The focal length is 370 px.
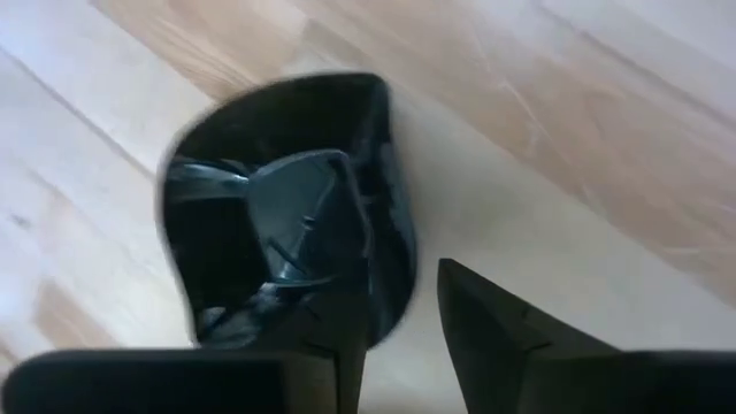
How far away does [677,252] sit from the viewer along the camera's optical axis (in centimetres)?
10.1

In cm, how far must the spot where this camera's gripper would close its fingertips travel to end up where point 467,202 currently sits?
3.1

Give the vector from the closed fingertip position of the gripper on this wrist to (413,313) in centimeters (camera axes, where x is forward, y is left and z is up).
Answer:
(2.4, -0.5, -1.7)

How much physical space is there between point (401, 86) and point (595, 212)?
6.8 centimetres

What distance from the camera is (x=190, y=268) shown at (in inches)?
4.81

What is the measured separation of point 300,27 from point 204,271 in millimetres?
88

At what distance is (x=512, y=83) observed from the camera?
0.107 m

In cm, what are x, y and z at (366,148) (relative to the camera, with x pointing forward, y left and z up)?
(10.9, 0.1, 1.9)

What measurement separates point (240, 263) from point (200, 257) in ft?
0.050

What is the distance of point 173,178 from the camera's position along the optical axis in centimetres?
12.0

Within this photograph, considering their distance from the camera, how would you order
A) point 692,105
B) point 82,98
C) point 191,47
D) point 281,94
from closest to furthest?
point 692,105 → point 281,94 → point 191,47 → point 82,98

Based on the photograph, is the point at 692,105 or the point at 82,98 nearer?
the point at 692,105

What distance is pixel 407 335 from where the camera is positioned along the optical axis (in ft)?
0.445

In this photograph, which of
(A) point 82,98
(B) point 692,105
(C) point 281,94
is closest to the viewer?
(B) point 692,105

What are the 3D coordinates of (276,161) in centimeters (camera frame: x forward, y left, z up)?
(11.0, 2.7, 1.5)

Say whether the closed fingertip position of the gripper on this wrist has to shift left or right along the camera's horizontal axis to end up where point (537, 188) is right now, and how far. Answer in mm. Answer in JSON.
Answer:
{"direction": "right", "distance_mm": 39}

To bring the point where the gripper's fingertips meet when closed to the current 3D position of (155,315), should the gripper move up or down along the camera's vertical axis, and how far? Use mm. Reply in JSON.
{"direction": "down", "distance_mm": 32}

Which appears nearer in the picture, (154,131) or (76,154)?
(154,131)

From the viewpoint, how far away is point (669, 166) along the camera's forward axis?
0.321 ft

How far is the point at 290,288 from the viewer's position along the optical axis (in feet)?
0.370

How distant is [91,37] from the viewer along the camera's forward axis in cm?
16.4

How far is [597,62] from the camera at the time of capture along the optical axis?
0.099 meters

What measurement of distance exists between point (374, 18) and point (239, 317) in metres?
0.103

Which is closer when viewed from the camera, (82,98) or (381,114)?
(381,114)

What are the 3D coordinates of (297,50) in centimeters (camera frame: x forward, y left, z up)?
(13.0, 2.5, 5.6)

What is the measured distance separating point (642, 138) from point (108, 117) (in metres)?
0.206

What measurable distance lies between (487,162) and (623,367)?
0.268ft
